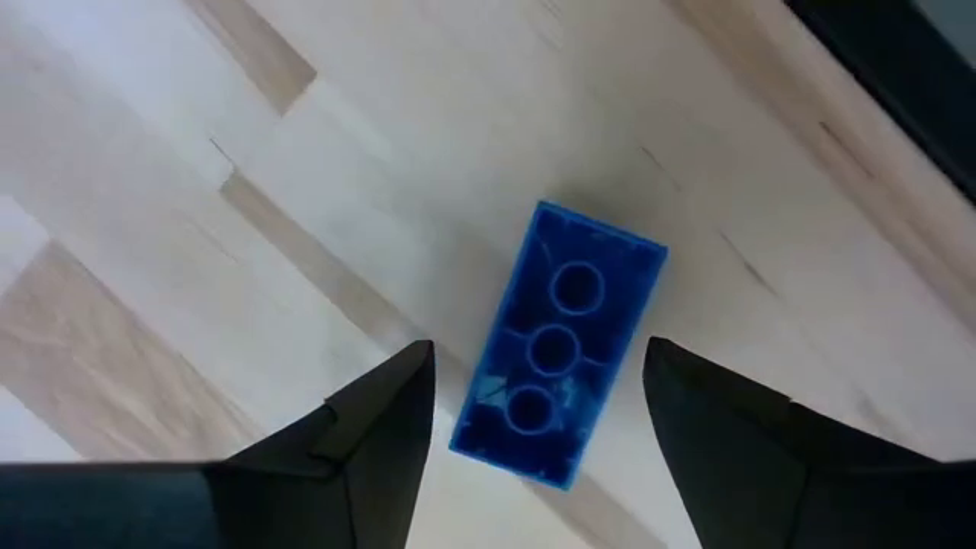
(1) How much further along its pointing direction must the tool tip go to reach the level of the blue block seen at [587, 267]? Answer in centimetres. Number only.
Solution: 1.4
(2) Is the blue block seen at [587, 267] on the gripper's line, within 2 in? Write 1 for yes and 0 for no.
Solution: 1
